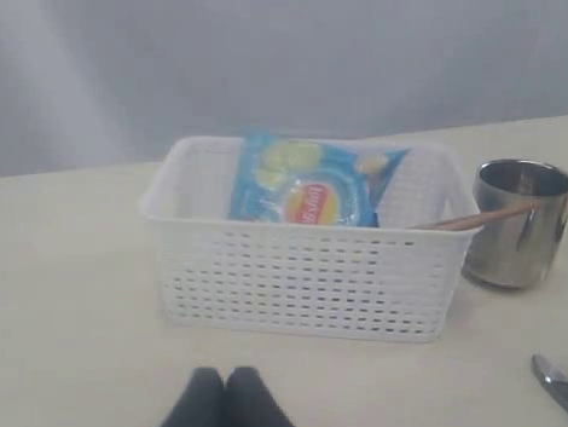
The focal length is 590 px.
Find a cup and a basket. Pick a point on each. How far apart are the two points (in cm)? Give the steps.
Cup: at (511, 254), depth ≈ 42.9 cm
Basket: at (329, 281), depth ≈ 38.8 cm
Difference in the image plane ≈ 13.8 cm
Depth difference = 42.9 - 38.8 = 4.1 cm
Straight-line distance = √(difference in the image plane² + depth difference²) = √(13.8² + 4.1²) = 14.4 cm
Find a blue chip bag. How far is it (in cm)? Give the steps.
Pixel: (291, 180)
Edges: (237, 174), (382, 192)
Size in pixels = √((382 - 237)² + (192 - 174)²) = 146 px
Actual size ≈ 11.6 cm
Depth = focal length · actual size / size in pixels = 590 · 11.6 / 146 = 46.9 cm
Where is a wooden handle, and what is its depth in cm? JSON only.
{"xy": [465, 223], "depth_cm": 37.5}
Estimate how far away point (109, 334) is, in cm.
43.1
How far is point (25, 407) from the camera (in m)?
0.374
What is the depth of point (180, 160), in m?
0.499
